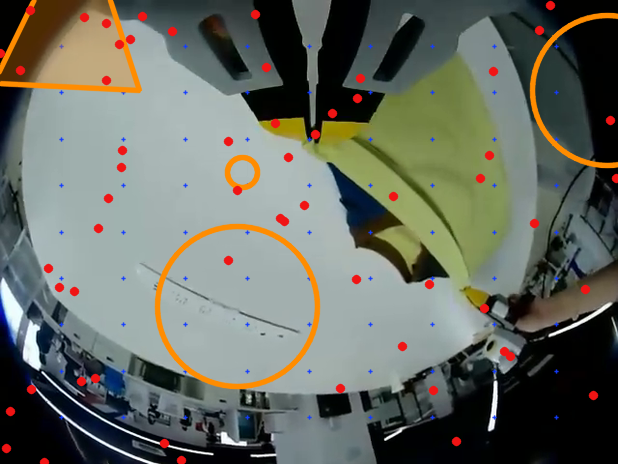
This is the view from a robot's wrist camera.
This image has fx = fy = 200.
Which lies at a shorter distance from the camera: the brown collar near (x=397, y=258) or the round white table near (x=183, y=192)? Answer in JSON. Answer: {"estimate": "round white table"}
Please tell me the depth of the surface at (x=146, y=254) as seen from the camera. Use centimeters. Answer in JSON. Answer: {"estimate_cm": 19.5}
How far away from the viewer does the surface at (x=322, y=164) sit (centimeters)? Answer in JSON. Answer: {"estimate_cm": 17.1}
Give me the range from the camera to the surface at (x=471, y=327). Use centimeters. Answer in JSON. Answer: {"estimate_cm": 67.4}
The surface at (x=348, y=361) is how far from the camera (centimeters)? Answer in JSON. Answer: {"estimate_cm": 51.0}
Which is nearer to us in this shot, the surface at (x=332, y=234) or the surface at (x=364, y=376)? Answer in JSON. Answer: {"estimate": "surface at (x=332, y=234)"}
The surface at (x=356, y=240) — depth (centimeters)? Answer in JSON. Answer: {"estimate_cm": 21.6}
